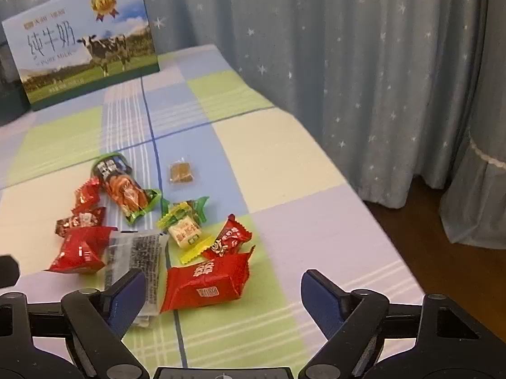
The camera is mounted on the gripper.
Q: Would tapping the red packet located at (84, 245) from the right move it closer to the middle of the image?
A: No
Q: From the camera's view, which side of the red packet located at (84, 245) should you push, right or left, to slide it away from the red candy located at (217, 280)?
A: Right
